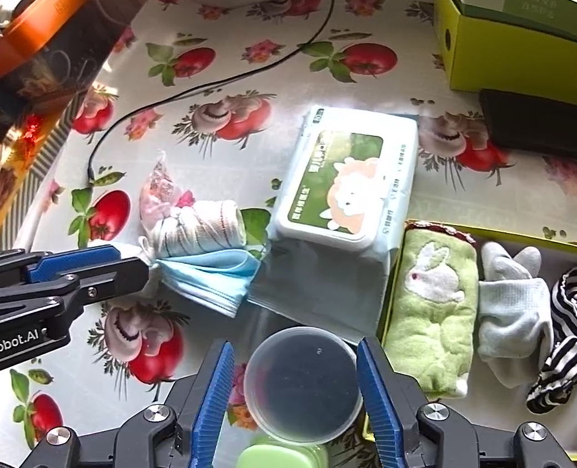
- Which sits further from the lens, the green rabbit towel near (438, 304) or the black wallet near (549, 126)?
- The black wallet
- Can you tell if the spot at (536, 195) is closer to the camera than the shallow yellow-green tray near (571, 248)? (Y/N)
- N
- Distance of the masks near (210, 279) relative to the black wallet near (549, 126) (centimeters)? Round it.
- Around 35cm
